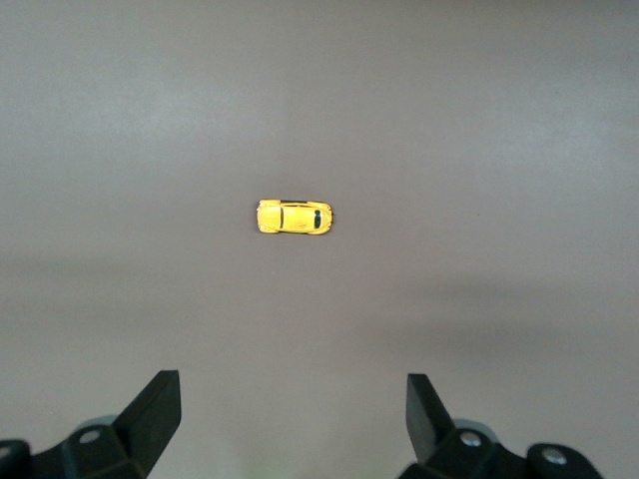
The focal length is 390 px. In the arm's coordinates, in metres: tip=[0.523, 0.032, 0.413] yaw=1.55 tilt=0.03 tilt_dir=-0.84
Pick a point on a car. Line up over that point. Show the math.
Car: at (296, 217)
Going straight down, the gripper lands at: (317, 243)
Error right in the picture ≈ -0.028 m
Error up in the picture ≈ 0.043 m
Picture right, in the arm's axes = (cos(yaw), sin(yaw)) = (cos(1.55), sin(1.55)) = (0.021, 1.000)
Picture up, in the arm's axes = (-sin(yaw), cos(yaw)) = (-1.000, 0.021)
Move = error right · picture right + error up · picture up = -0.028 · (0.021, 1.000) + 0.043 · (-1.000, 0.021) = (-0.044, -0.027) m
New position = tip + move = (0.523, 0.032) + (-0.044, -0.027) = (0.479, 0.005) m
Length of the move = √((-0.044)² + (-0.027)²) = 0.052 m
Lined up before the move (within 0.02 m)? 0.052 ≥ 0.02, so no
